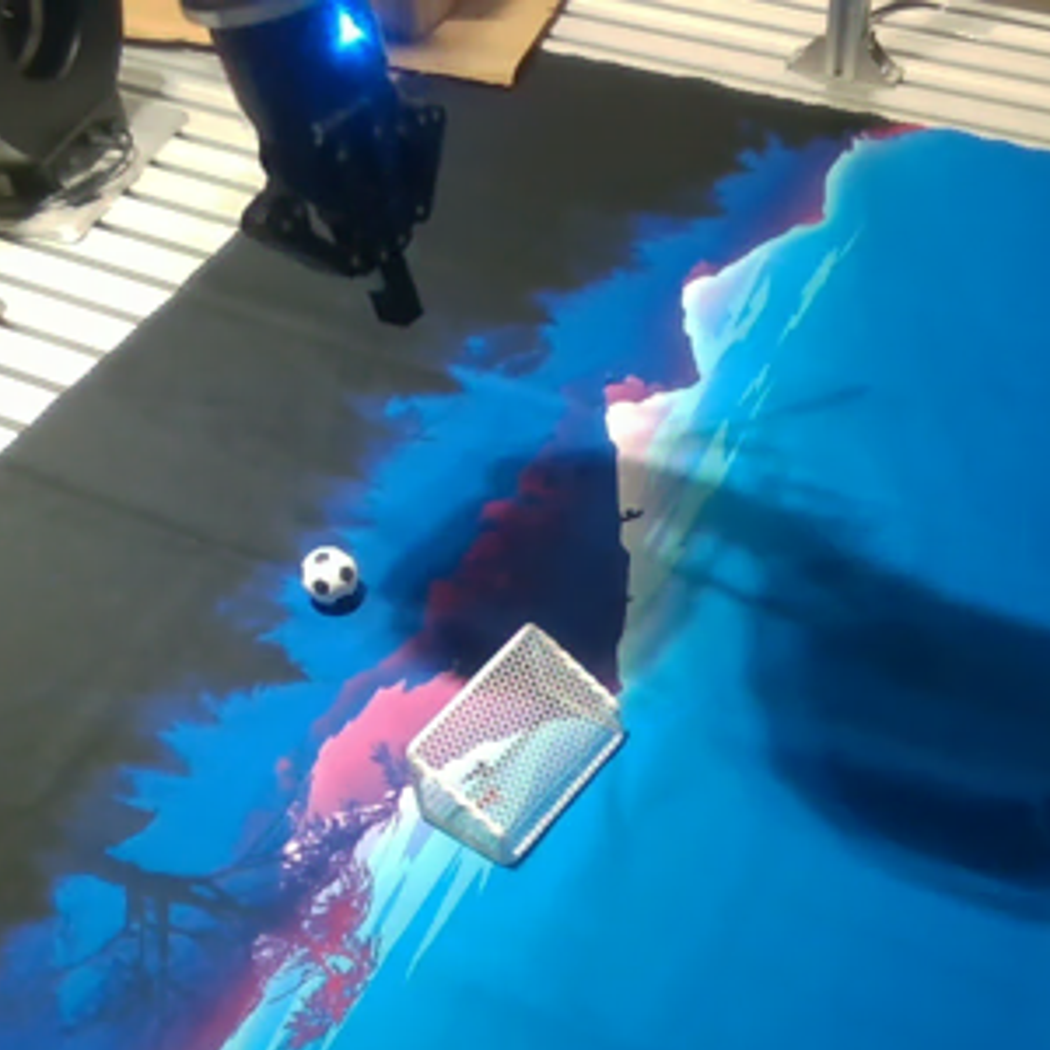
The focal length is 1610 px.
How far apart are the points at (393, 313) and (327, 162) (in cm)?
9.1
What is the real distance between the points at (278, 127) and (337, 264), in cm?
7.2
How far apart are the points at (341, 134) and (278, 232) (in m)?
0.058
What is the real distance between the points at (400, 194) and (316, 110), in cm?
7.5
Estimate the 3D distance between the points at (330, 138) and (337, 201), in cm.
3.0
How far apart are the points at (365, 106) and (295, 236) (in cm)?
7.2
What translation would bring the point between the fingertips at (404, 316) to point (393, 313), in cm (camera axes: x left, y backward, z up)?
0.4, 1.5, -0.1
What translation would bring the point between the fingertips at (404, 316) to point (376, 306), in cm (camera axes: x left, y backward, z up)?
1.3, 1.5, 0.3
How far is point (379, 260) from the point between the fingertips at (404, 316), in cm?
4.5
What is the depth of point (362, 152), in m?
0.771
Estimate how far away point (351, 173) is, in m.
0.760
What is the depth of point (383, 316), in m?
0.821
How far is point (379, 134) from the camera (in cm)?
76.5
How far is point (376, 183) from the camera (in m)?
0.789
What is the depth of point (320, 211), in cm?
79.1
